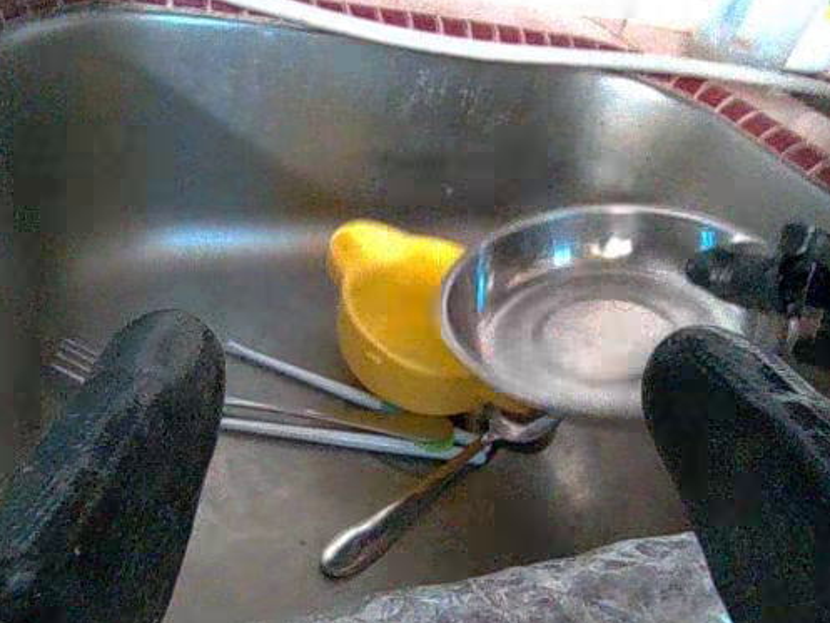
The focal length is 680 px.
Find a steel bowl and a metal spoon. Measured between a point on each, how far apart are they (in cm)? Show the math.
Steel bowl: at (556, 311), depth ≈ 32.5 cm
Metal spoon: at (366, 541), depth ≈ 29.5 cm
Difference in the image plane ≈ 13.6 cm
Depth difference = 32.5 - 29.5 = 3.0 cm
Straight-line distance = √(difference in the image plane² + depth difference²) = √(13.6² + 3.0²) = 13.9 cm
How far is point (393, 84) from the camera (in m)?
0.386
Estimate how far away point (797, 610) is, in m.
0.070
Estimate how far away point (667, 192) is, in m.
0.436
